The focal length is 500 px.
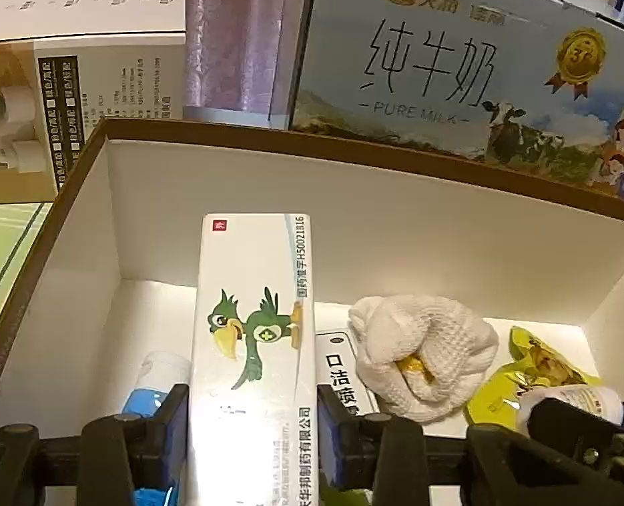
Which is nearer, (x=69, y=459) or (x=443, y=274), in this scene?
(x=69, y=459)

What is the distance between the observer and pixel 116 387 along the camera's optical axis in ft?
0.810

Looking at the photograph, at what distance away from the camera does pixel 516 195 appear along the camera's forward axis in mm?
258

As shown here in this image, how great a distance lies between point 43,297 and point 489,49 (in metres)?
0.301

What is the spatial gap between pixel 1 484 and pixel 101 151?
0.185 meters

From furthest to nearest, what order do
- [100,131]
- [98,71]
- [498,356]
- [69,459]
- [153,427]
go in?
[498,356], [98,71], [100,131], [153,427], [69,459]

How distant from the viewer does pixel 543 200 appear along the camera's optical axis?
0.261 m

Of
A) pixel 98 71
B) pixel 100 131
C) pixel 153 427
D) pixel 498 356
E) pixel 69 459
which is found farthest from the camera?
pixel 498 356

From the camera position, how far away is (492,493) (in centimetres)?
7.0

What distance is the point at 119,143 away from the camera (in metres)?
0.227

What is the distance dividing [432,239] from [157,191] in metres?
0.154

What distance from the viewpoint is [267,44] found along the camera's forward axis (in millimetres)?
1234

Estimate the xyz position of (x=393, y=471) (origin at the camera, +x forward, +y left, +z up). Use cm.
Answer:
(8.0, -1.5, -3.8)

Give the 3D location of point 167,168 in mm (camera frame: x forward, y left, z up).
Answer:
(239, 72, 43)

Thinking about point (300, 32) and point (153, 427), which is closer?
point (153, 427)

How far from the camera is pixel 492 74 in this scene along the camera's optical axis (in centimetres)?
31.5

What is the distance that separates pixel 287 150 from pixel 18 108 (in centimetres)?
18.4

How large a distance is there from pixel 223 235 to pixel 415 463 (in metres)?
0.109

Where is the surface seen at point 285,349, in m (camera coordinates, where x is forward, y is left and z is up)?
(0.148, 0.008, -0.029)

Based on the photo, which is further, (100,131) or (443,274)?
(443,274)

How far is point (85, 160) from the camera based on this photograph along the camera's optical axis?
0.201 metres

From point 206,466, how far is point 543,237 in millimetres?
238

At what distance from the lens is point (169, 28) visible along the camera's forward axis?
0.892 ft
